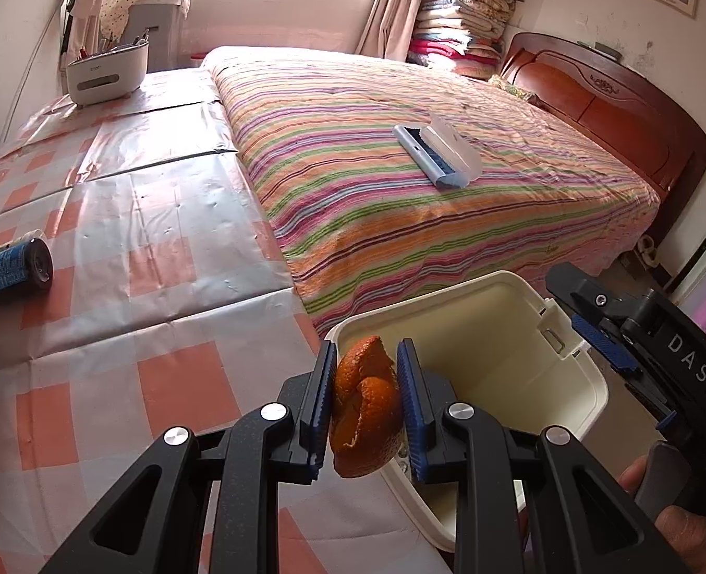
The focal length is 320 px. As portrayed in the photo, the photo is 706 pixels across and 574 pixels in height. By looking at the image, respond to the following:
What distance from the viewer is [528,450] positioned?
0.064m

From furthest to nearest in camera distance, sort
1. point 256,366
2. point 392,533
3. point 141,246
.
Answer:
point 141,246, point 256,366, point 392,533

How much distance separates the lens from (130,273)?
0.212 metres

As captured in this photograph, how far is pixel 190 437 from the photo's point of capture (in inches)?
2.53

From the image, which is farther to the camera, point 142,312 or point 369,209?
point 369,209

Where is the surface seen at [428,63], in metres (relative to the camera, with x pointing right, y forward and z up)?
(0.608, 2.113, 1.822)

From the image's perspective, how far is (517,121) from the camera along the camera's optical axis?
3.110ft

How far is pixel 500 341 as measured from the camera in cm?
31.7

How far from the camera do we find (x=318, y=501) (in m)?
0.141

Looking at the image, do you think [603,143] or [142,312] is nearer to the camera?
[142,312]

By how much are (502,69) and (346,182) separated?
2516 mm

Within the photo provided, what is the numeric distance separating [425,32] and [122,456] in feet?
9.942

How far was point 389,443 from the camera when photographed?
0.300ft

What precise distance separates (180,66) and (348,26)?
57.37 inches

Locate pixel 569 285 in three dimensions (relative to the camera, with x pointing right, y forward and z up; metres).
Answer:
(0.105, 0.131, 0.000)

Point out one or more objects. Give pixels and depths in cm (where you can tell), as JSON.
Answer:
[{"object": "striped bed", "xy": [415, 222], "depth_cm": 33.5}, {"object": "cream bin", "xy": [535, 348], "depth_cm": 28.5}, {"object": "dark can", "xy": [14, 267]}, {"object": "white caddy", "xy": [107, 68]}]

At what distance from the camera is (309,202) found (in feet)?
1.104

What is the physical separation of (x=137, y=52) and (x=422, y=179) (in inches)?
26.83
